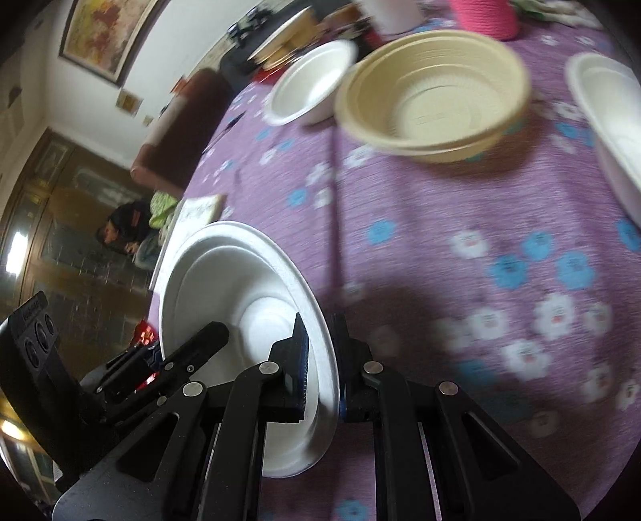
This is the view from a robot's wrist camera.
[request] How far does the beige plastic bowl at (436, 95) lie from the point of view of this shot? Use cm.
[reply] About 16.4 centimeters.
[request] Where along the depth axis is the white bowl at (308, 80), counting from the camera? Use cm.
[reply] About 26.2 centimeters.
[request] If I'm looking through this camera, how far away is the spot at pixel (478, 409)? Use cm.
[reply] About 5.3 centimeters.
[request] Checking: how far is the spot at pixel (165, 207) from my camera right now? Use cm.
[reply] About 182.0 centimeters.
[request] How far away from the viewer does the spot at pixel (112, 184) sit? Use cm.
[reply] About 223.7 centimeters.
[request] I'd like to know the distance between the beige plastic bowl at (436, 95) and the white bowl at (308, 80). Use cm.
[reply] About 17.8 centimeters.
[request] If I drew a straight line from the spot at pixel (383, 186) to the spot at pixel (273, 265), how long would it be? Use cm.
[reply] About 11.7 centimeters.
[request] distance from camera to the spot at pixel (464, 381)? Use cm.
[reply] About 10.0 centimeters.
